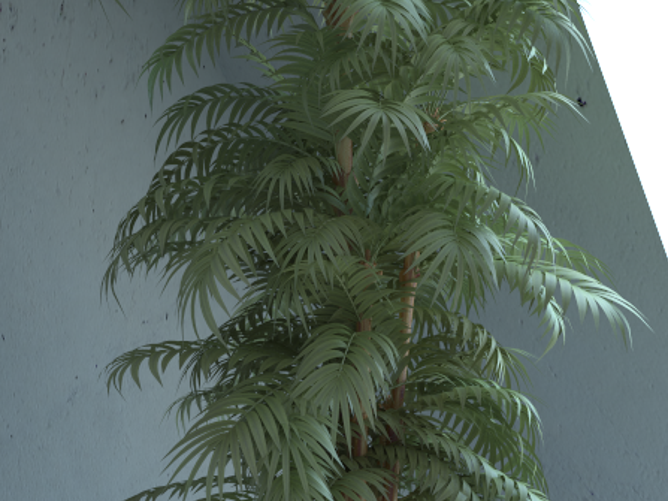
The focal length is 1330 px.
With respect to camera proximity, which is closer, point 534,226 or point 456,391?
point 534,226

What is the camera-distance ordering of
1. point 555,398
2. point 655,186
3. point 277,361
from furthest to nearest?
1. point 555,398
2. point 655,186
3. point 277,361

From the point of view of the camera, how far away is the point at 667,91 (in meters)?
2.97

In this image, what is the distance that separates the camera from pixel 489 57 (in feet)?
7.51

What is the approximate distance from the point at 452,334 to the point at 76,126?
1176 mm

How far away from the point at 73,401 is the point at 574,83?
1.37 m

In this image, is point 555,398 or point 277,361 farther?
point 555,398

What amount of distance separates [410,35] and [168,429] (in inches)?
62.8

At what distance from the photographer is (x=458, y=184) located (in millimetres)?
2061

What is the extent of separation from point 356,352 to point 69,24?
58.7 inches

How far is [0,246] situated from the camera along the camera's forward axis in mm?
3048

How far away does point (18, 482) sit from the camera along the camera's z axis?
304 centimetres

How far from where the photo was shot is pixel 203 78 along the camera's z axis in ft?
11.5

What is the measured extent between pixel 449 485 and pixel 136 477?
1.32m

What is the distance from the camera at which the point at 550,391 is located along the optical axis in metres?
3.41

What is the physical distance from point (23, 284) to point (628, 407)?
1.49m

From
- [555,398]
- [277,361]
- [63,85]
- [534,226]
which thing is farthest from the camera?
[555,398]

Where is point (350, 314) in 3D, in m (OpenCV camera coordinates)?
(0.03, 0.11, 2.26)

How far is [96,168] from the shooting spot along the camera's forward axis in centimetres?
324

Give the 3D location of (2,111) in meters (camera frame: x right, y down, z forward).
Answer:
(-0.75, -0.31, 3.08)

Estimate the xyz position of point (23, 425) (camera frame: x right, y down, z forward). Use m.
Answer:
(-0.71, 0.40, 3.05)

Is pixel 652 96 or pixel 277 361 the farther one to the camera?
pixel 652 96

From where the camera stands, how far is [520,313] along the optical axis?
3.33 metres
